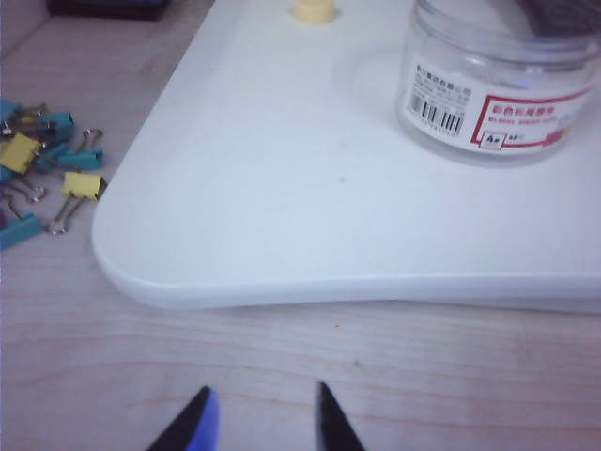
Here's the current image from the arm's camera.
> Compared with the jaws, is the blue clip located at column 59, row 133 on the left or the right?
left
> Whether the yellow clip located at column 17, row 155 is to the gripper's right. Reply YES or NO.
NO
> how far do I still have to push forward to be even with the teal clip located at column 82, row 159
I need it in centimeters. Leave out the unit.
20.3
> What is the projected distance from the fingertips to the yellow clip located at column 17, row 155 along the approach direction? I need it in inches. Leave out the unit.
7.6
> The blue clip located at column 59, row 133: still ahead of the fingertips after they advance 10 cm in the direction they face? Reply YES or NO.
YES
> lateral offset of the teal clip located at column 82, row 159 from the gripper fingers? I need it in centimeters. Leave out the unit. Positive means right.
-14.2
